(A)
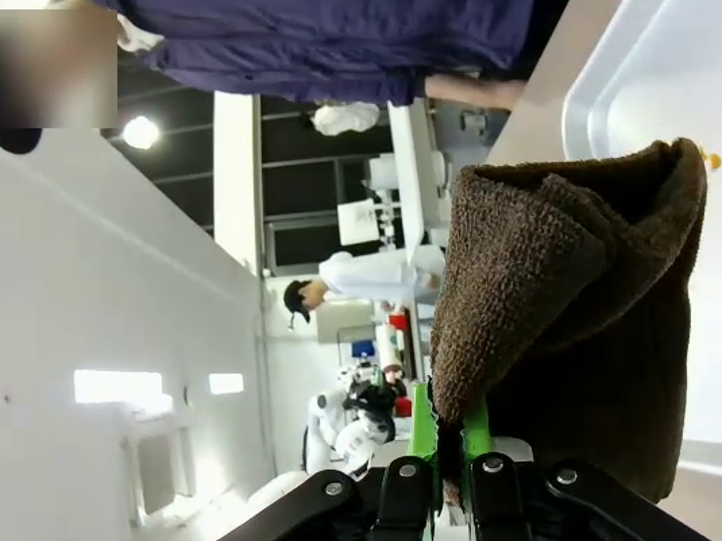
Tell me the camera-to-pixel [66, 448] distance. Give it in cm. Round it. 203 cm from the camera.
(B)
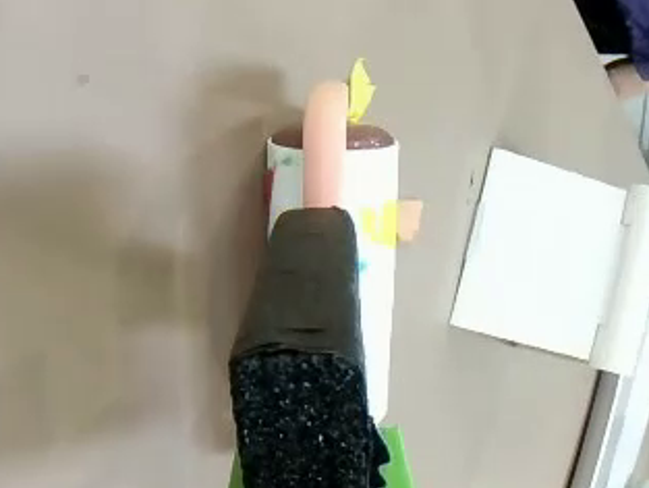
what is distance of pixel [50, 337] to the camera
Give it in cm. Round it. Looks like 19 cm.
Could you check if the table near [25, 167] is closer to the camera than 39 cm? Yep.
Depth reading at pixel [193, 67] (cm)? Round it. It's 22 cm away.
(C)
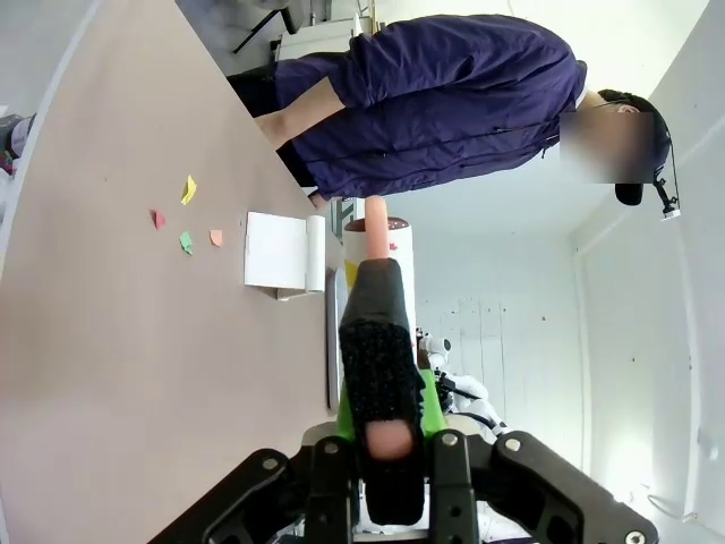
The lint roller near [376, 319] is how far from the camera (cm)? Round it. Maybe 10 cm.
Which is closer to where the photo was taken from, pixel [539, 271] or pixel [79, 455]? Pixel [79, 455] sits closer.
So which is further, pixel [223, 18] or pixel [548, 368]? Pixel [548, 368] is the more distant one.
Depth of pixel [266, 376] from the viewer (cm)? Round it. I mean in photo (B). Looks like 10 cm.
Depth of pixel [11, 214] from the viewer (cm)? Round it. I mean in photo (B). Close to 18 cm.
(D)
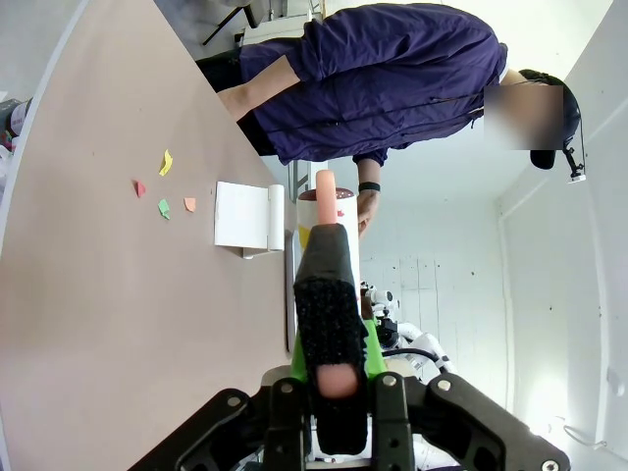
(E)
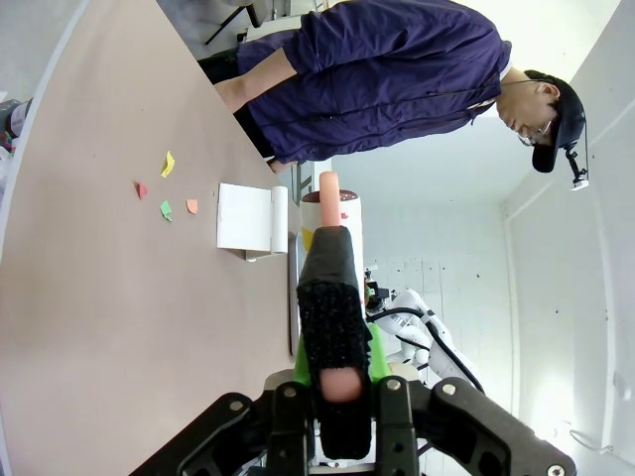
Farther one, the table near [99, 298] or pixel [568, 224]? Pixel [568, 224] is deeper.
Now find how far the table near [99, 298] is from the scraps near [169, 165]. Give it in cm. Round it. Straight line: 19 cm.
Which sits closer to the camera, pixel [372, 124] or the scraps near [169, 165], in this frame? Going with the scraps near [169, 165].
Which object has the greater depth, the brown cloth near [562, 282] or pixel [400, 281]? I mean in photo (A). Pixel [400, 281] is deeper.
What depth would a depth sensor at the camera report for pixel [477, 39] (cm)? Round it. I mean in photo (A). Maybe 63 cm.
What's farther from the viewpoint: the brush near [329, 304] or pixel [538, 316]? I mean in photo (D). Pixel [538, 316], I'd say.
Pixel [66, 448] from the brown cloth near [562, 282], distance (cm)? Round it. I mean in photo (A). 260 cm
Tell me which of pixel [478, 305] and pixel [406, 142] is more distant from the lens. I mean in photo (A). Pixel [406, 142] is further away.
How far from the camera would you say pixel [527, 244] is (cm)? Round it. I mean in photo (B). I'd estimate 40 cm.
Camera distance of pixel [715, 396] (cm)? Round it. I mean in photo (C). Roughly 168 cm from the viewpoint.
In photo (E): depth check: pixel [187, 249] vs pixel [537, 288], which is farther Pixel [537, 288], by depth.
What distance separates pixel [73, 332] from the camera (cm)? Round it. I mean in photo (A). That's 229 cm.
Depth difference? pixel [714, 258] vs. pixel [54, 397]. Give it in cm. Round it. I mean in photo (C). 151 cm behind.
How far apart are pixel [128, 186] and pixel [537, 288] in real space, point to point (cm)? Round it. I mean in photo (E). Around 374 cm.
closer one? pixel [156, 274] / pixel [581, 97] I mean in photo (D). Pixel [156, 274] is closer to the camera.
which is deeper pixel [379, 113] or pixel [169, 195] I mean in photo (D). Farther: pixel [379, 113]
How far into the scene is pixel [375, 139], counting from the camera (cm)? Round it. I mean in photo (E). 90 cm or so.
